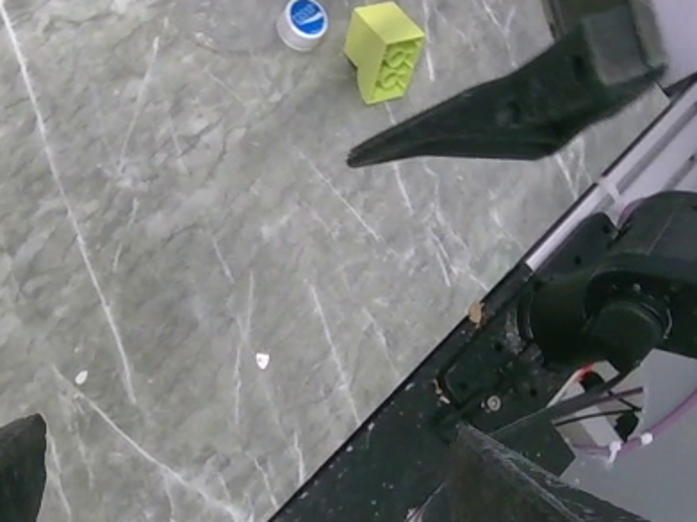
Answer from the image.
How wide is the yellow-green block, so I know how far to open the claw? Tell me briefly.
Edge to edge, the yellow-green block spans 48 mm.

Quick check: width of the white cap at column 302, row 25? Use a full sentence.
The physical width of the white cap at column 302, row 25 comes out to 34 mm.

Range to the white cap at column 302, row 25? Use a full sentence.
The z-distance from the camera to the white cap at column 302, row 25 is 446 mm.

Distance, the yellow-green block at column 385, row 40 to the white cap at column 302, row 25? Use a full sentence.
The segment joining the yellow-green block at column 385, row 40 and the white cap at column 302, row 25 has a length of 55 mm.

